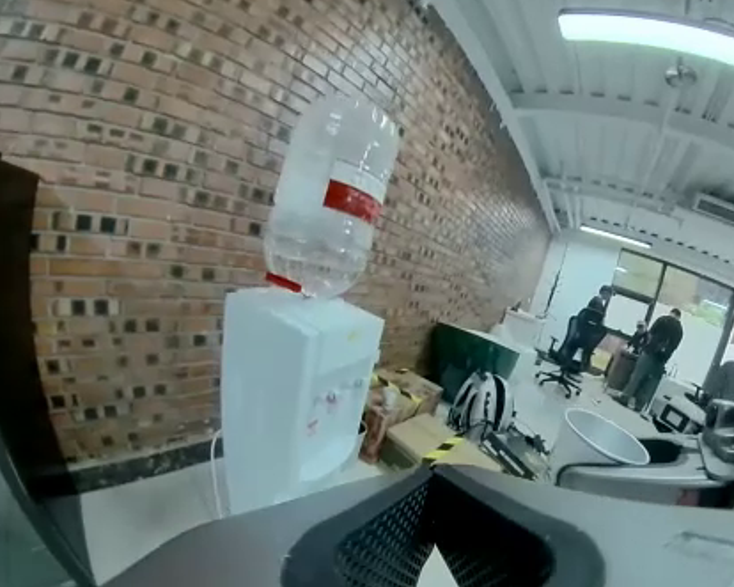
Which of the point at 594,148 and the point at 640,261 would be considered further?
the point at 640,261

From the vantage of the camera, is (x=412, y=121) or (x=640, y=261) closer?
(x=412, y=121)

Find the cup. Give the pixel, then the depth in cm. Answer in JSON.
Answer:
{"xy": [610, 437], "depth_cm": 14.4}

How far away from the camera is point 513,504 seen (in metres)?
0.058

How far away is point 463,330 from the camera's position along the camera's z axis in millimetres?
1664

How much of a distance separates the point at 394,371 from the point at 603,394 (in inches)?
138.21

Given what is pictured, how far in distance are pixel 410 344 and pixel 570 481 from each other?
1789mm

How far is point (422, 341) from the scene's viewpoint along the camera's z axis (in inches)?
78.11

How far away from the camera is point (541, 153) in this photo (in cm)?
267.3

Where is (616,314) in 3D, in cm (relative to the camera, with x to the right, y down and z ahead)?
(443.9, 27.6, 354.2)

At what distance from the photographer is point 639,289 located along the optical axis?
3331 mm

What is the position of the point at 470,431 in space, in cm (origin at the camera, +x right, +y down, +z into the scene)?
(54.7, 75.4, 125.6)

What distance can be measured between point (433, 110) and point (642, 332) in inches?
186.44

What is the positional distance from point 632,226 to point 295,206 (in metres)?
5.375

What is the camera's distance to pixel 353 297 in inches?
54.14

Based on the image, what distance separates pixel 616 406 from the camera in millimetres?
2353

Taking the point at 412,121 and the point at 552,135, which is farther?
the point at 552,135

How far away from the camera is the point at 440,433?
1.170 m
